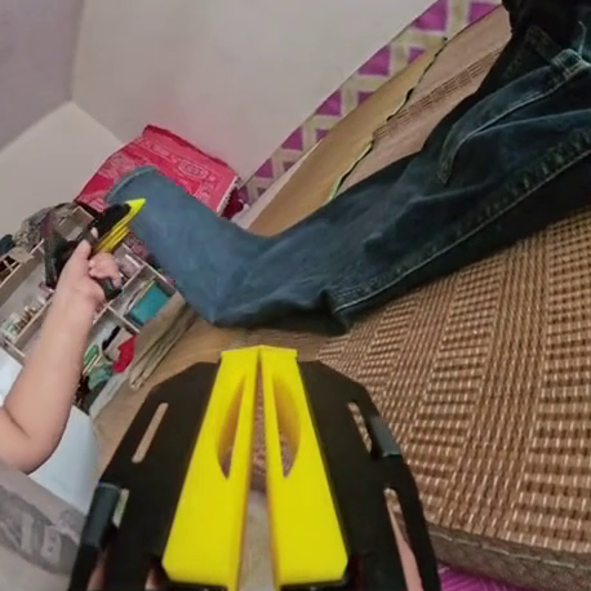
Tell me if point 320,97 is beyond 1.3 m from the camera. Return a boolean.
True
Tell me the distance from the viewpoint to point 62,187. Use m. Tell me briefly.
I'd say 3.29 m.
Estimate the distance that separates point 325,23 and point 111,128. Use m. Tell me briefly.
The distance is about 2.81 m.
